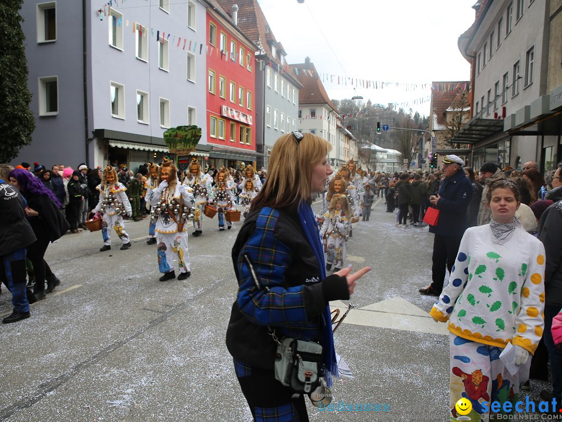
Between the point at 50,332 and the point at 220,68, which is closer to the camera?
the point at 50,332

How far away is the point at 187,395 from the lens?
11.5ft

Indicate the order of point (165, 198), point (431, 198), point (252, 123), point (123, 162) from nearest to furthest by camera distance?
point (431, 198) < point (165, 198) < point (123, 162) < point (252, 123)

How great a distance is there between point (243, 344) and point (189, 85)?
2804 centimetres

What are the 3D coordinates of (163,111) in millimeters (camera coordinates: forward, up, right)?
(25433, 6041, -7105)

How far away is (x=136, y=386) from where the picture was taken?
364 cm

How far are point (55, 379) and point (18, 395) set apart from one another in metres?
0.32

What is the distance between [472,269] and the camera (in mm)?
2752

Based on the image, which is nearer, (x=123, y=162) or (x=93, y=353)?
(x=93, y=353)

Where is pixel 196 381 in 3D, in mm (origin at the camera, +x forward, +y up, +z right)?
(3721, -1508, -743)

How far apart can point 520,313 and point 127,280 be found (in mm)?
6065

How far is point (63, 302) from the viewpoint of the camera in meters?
5.90

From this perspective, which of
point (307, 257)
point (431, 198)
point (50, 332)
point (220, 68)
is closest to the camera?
point (307, 257)

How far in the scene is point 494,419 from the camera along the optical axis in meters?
2.73

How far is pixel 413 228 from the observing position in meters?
15.1

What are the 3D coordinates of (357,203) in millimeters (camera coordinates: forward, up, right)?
(8742, 164, 1588)

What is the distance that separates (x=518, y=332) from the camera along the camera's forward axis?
99.8 inches

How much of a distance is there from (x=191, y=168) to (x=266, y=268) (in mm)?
10886

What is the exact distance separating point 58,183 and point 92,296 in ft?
24.4

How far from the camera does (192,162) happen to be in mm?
12192

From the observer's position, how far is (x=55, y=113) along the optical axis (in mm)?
19805

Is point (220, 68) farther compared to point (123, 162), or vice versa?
point (220, 68)

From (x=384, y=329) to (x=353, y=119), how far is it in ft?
121
